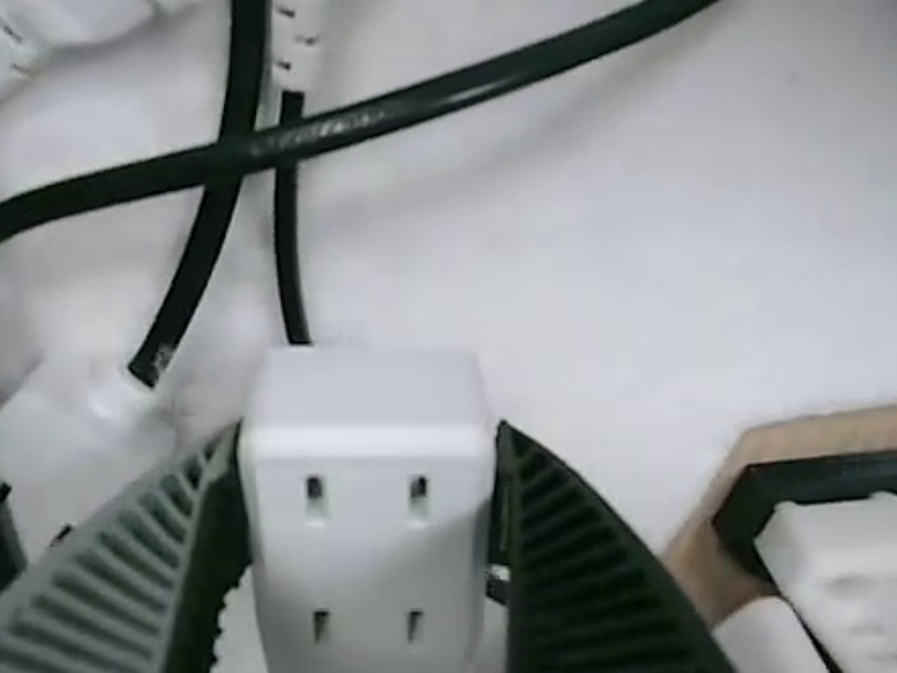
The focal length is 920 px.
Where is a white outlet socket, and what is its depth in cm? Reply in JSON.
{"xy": [363, 562], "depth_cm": 11.5}
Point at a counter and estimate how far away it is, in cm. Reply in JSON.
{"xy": [745, 206], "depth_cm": 13.8}
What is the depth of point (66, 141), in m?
0.134
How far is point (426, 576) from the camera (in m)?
0.116
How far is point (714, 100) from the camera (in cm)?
13.2
